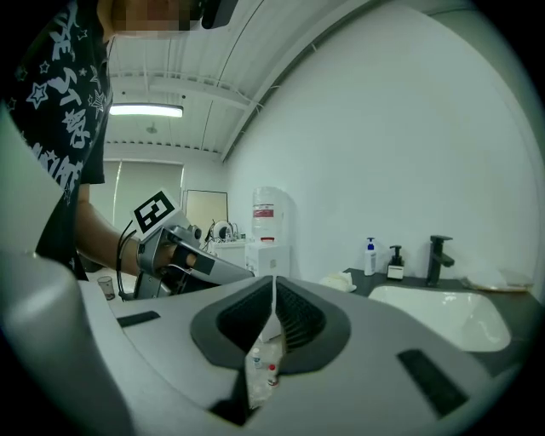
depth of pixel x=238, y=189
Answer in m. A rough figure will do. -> 2.35 m, roughly.
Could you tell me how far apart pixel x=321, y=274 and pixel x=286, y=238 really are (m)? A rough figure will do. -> I get 0.41 m.
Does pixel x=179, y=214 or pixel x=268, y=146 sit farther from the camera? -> Pixel x=268, y=146 is the farther one.
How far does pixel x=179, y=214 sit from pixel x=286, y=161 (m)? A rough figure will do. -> About 1.13 m.
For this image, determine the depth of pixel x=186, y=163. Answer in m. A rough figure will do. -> Around 3.02 m.
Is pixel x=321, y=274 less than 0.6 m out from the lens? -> no
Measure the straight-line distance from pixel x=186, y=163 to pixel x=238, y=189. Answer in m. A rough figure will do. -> Looks like 2.09 m.
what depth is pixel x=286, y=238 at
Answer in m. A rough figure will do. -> Maybe 1.07 m.
